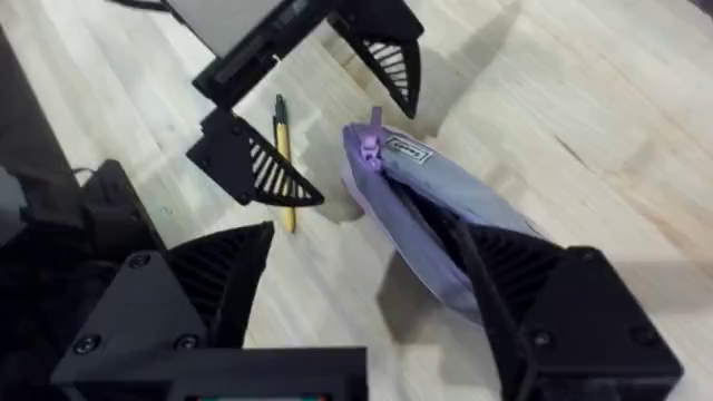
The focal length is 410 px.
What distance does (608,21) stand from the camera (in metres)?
0.333

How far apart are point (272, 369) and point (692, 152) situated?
0.345 meters

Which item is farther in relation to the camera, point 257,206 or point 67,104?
point 67,104

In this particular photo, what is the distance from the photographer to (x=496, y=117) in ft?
1.168

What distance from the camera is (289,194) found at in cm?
30.5

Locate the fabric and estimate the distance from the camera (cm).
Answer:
[446,201], 29.0 cm

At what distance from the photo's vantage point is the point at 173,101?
0.499m

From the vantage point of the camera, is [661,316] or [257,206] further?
[257,206]

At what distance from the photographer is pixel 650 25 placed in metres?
0.322

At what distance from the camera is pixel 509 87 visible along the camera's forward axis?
355 mm

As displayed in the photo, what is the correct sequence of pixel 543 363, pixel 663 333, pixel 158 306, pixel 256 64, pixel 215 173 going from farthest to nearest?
pixel 663 333
pixel 215 173
pixel 256 64
pixel 158 306
pixel 543 363

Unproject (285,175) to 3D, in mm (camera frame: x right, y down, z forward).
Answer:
(-55, -14, 298)

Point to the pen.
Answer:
(283, 140)

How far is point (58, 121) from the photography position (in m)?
0.575

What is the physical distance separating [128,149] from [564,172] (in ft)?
1.632

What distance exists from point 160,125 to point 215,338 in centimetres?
45.5

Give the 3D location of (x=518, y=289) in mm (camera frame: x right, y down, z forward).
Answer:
(51, 31, 131)

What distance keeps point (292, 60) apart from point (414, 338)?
310 mm

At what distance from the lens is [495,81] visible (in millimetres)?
360
